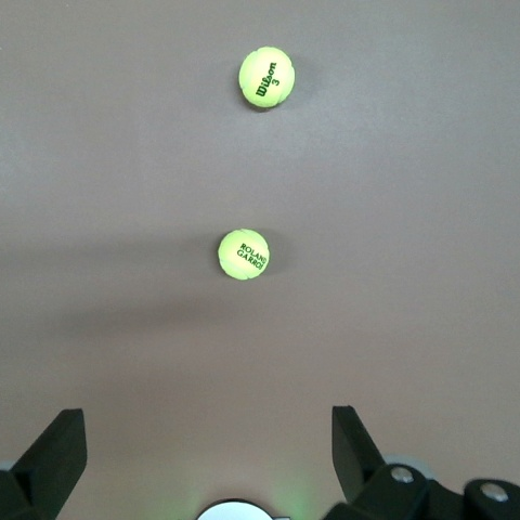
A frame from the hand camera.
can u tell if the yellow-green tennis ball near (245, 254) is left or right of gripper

right

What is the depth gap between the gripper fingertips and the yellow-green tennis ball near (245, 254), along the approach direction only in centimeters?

39 centimeters

